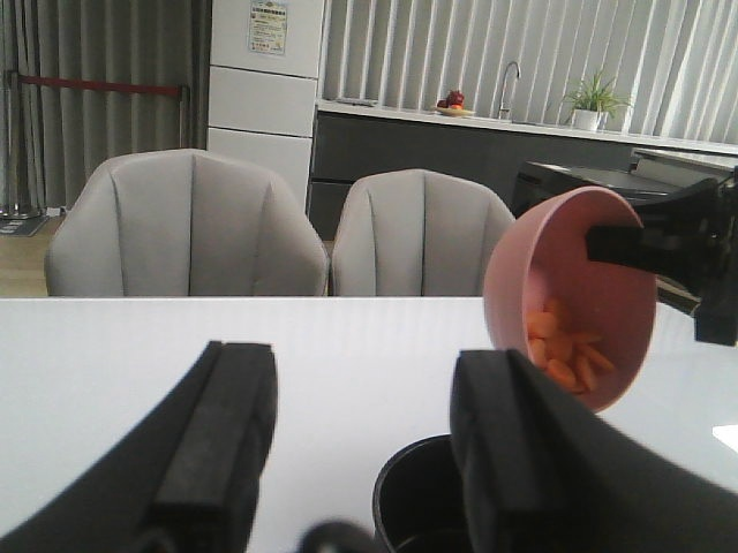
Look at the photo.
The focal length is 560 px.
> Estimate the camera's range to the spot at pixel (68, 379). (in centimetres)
60.6
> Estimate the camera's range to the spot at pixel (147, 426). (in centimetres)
8.2
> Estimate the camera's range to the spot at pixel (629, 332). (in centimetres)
36.3
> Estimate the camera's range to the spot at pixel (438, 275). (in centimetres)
128.7
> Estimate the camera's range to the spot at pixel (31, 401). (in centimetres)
56.1
